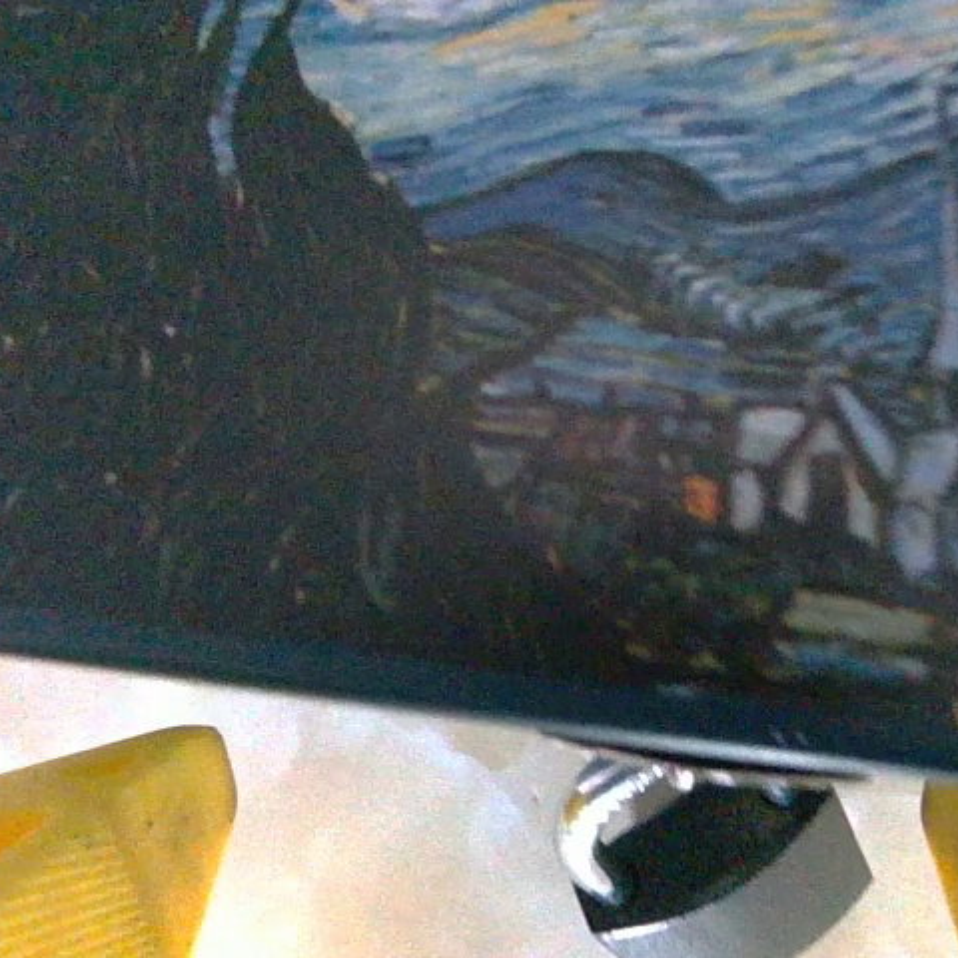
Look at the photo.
Which vertical edge of the frame is the closest one to the tin seen at column 745, row 360, left or right? Answer: right
With x increasing rightward, is the step dx from the tin seen at column 745, row 360 to the image centre positive? Answer: no
In a top-bottom mirrored copy of this photo, which side shows the padlock seen at column 735, row 879, right or left? Answer: right
